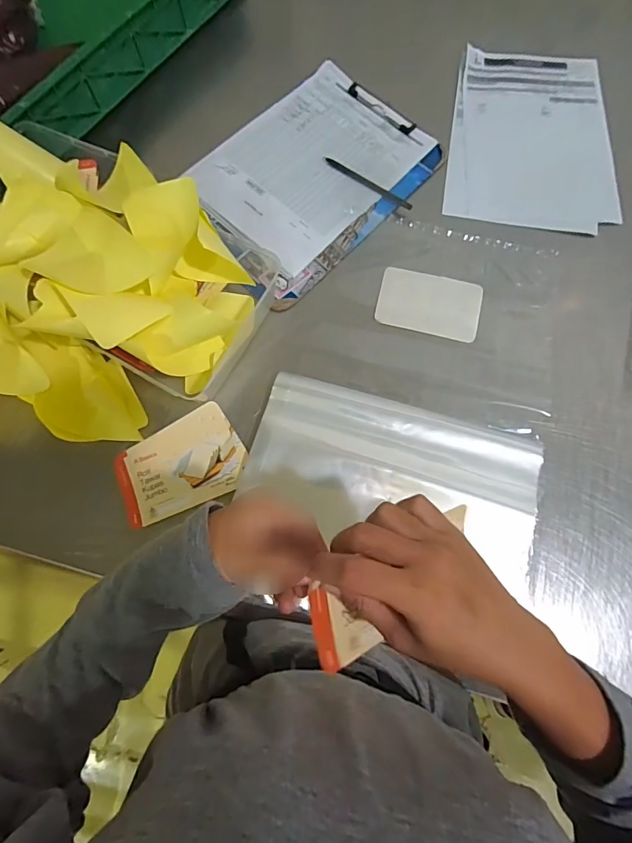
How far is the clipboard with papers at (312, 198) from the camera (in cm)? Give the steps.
Opposite edges: (239, 234), (392, 108)
Actual size ≈ 27.1 cm
Size in pixels = sqrt((392 - 239)^2 + (234 - 108)^2) = 198 px
Focal length ≈ 430 px
Depth = focal length * actual size / size in pixels = 430 * 27.1 / 198 = 58.9 cm
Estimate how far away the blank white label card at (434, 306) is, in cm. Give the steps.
Opposite edges: (378, 293), (479, 316)
Actual size ≈ 13.4 cm
Size in pixels = sqrt((479 - 378)^2 + (316 - 293)^2) = 104 px
Depth = focal length * actual size / size in pixels = 430 * 13.4 / 104 = 55.4 cm
